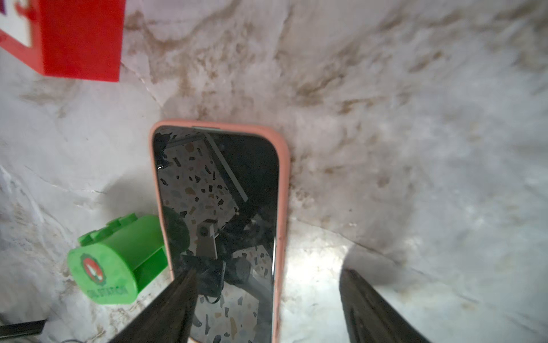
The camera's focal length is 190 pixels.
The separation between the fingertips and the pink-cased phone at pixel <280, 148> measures 62mm.
